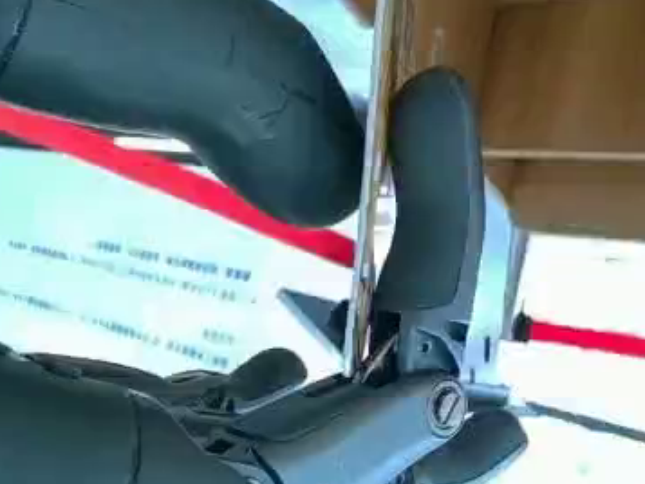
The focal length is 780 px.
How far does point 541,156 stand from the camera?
229mm

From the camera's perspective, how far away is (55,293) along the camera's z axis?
14.499 ft

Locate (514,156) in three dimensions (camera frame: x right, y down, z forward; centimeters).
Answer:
(6.0, -2.7, 23.8)

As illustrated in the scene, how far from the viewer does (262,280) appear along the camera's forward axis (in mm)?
3608

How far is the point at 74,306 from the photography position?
430.8cm

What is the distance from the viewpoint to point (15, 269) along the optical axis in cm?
468.4

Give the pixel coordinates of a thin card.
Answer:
(382, 62)

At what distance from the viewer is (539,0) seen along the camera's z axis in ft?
0.793

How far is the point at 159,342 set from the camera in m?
3.895

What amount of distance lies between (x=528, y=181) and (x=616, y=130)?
1.89 inches

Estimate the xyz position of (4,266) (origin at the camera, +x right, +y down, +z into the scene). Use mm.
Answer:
(-1852, 141, 4753)

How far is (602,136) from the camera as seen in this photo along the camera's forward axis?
213 millimetres
